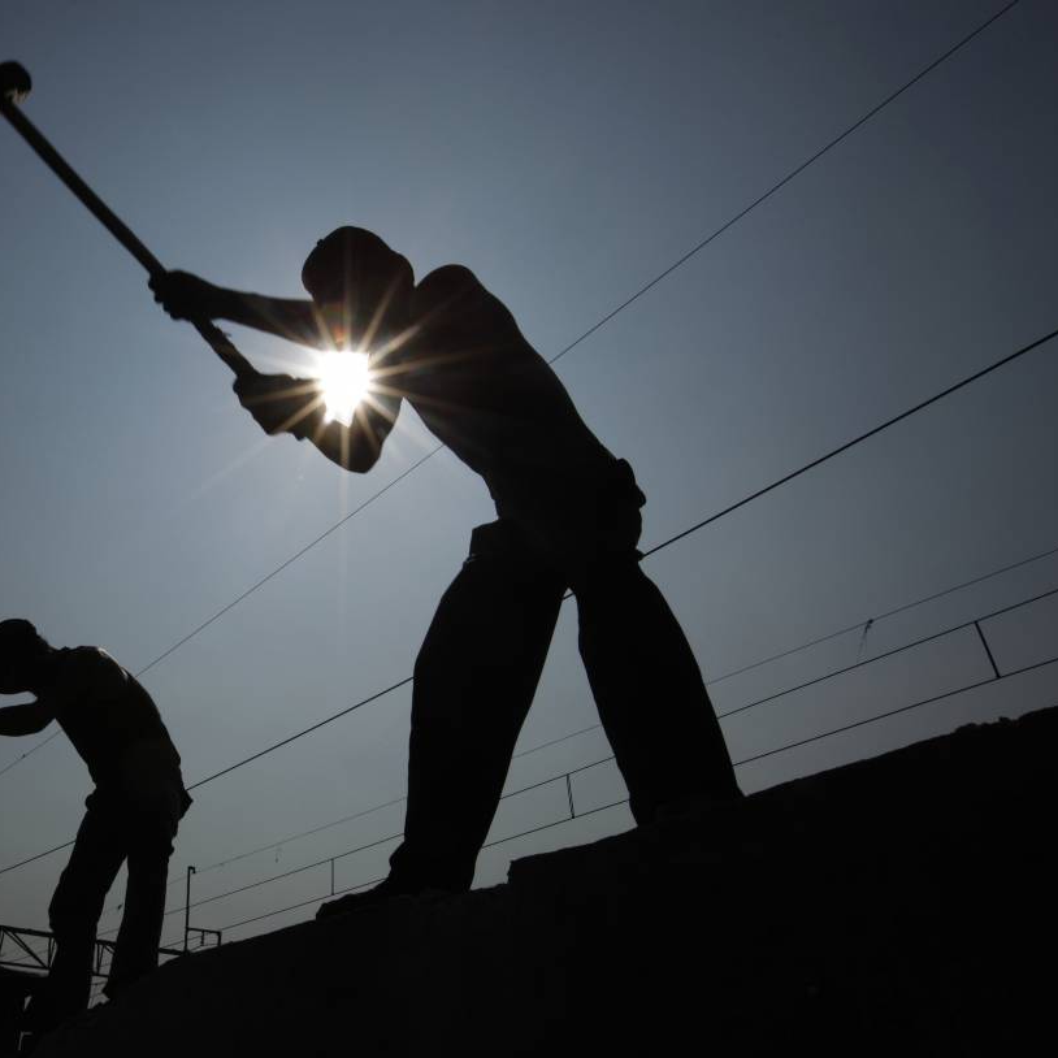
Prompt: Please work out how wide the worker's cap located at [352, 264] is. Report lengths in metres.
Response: 0.16

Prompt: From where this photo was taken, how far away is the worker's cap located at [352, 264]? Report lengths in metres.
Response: 2.72

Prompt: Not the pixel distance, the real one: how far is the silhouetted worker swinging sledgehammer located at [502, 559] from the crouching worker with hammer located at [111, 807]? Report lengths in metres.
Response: 2.12

